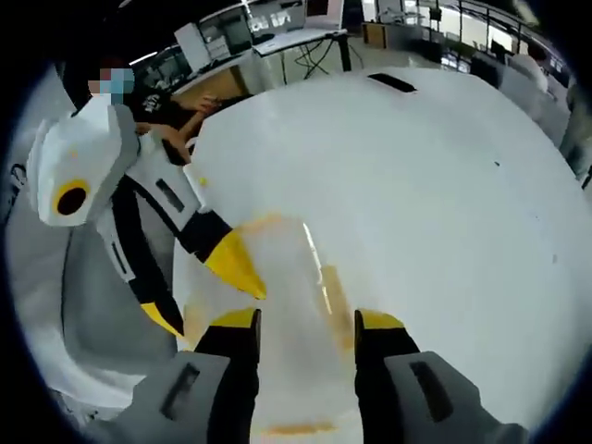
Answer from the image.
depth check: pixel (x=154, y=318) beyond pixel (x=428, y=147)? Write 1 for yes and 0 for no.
0

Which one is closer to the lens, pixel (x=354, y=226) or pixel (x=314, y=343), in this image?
pixel (x=314, y=343)

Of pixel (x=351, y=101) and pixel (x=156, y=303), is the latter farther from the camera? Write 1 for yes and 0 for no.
0

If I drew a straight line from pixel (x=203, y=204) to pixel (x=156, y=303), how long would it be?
93 mm

